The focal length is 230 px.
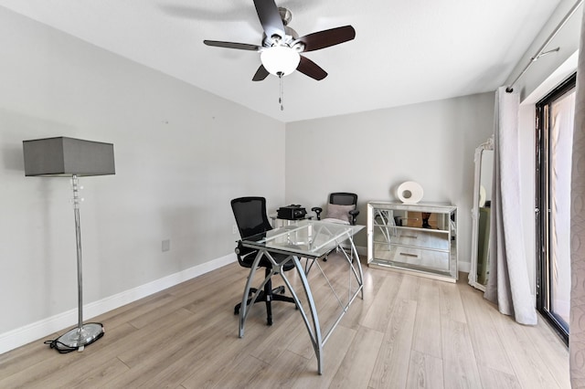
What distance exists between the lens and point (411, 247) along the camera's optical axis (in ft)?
10.7

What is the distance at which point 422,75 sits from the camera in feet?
8.29

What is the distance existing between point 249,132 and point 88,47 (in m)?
2.07

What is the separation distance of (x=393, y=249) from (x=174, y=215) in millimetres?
3019

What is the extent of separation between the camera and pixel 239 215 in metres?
2.10

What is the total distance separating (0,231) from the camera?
1603mm

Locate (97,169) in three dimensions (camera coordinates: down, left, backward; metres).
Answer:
(-0.18, 1.40, -1.64)

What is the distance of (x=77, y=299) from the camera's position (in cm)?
195

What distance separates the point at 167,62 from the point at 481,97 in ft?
12.5

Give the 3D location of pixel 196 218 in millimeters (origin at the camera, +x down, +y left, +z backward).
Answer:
(310, 1235, -2932)

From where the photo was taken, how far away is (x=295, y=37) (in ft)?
5.26

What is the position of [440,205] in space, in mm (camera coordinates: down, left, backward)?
(146, -1887, -2926)

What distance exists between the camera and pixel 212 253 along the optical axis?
313cm

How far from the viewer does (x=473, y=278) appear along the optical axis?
264 centimetres

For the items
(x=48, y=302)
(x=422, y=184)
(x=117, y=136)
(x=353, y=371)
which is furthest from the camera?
(x=422, y=184)

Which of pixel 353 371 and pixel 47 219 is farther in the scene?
pixel 47 219

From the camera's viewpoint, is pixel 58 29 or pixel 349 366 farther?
pixel 58 29

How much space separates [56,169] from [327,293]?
2480 millimetres

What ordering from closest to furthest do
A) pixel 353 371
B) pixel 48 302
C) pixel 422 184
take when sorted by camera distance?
1. pixel 353 371
2. pixel 48 302
3. pixel 422 184

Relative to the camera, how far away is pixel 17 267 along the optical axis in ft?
5.49

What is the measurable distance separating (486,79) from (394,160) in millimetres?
1393

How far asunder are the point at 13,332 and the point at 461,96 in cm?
514

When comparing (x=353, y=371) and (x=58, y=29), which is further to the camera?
(x=58, y=29)
